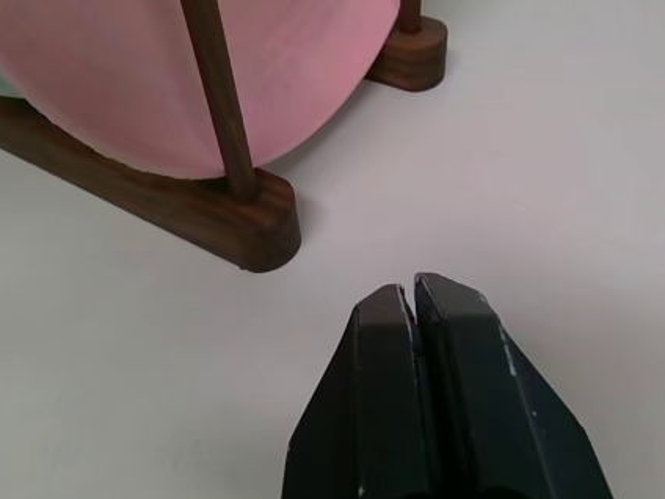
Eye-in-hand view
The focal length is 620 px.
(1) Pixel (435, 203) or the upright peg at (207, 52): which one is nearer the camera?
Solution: The upright peg at (207, 52) is closer to the camera.
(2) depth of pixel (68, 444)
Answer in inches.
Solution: Around 6.3 inches.
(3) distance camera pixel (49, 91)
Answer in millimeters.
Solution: Depth: 125 millimeters.
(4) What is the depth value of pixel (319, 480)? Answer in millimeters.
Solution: I'd say 61 millimeters.
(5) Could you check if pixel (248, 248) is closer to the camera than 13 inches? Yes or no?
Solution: yes
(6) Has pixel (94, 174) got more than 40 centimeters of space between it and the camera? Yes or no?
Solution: no
